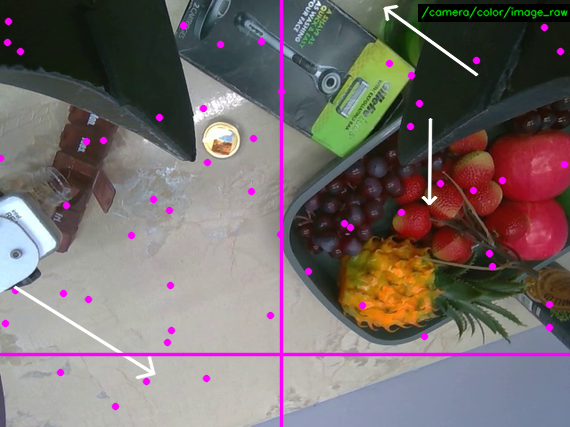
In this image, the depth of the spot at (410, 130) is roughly 132 millimeters.
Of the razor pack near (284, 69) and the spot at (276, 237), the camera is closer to the razor pack near (284, 69).
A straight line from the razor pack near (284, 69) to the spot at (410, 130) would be 181 millimeters long.
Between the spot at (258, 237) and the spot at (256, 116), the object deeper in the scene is the spot at (258, 237).
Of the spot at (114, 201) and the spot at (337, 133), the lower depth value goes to the spot at (337, 133).
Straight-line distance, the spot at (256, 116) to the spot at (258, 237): 141 millimeters.
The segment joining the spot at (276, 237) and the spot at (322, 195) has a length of 92 millimeters.
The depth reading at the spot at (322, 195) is 353 millimeters.
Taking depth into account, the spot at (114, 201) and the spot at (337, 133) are 247 millimeters apart.
